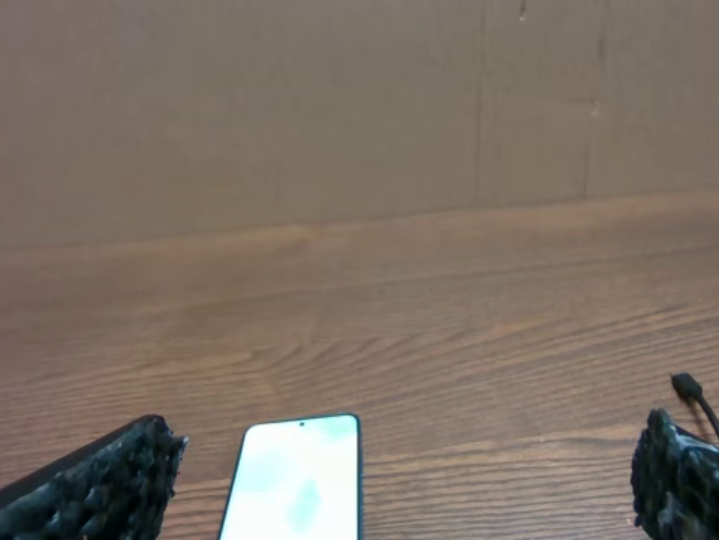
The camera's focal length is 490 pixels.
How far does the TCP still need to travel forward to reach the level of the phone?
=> Close to 12.5 cm.
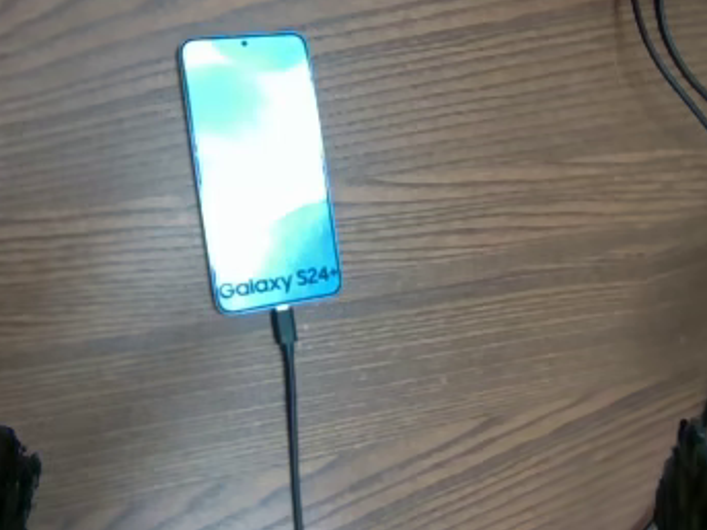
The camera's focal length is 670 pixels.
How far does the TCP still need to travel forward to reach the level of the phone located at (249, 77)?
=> Close to 31.3 cm.
